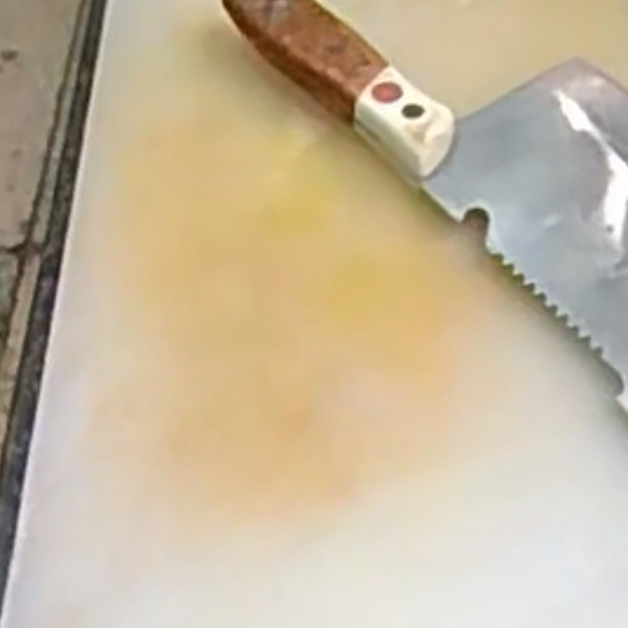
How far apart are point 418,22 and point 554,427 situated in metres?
0.217

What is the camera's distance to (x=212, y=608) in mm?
437

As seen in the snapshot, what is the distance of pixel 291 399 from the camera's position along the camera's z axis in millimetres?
474

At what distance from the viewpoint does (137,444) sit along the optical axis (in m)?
0.473

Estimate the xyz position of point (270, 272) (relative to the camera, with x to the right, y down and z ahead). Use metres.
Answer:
(-0.014, -0.014, 0.505)

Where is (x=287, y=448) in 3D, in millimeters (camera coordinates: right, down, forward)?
(-8, 41, 465)

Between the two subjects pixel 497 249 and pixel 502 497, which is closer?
pixel 502 497

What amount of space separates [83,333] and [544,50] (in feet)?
0.703

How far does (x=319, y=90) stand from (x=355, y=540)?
0.188 meters

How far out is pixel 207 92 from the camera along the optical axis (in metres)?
0.571

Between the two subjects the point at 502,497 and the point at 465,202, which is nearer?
the point at 502,497

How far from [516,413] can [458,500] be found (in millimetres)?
35

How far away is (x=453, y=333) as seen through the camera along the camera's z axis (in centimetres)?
48.0

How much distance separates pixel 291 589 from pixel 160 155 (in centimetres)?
18.9

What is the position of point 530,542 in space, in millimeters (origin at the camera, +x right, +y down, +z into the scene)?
(64, 67, 436)

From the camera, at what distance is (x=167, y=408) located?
0.478 m

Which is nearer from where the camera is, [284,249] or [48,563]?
[48,563]

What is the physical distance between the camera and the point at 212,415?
1.560 ft

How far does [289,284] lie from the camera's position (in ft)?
1.641

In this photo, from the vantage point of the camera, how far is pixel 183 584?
0.444m

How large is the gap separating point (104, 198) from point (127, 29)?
102 millimetres
